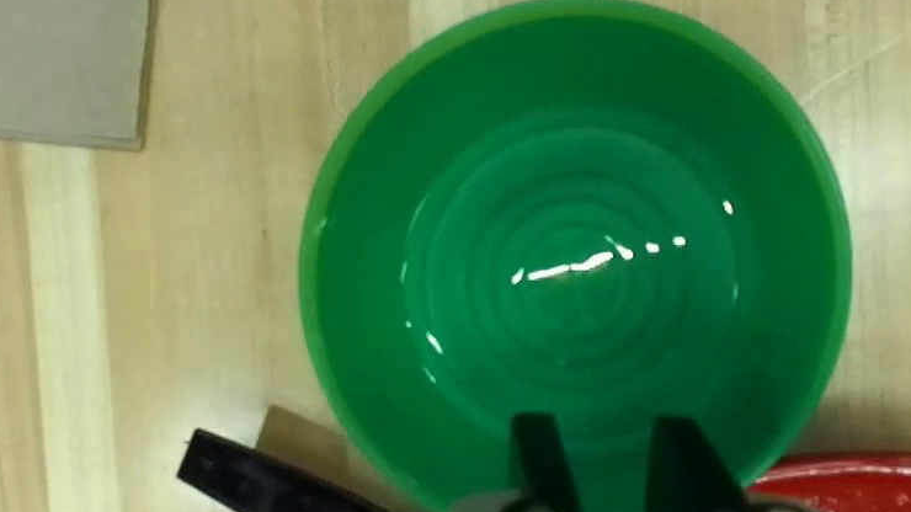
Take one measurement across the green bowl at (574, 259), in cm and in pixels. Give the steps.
Physical span: about 12.2 cm
Edges: (308, 211), (845, 320)
Span in the image = sqrt((845 - 308)^2 + (320 - 211)^2) = 548 px
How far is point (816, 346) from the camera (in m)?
0.193
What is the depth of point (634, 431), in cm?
23.4
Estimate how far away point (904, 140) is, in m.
0.231
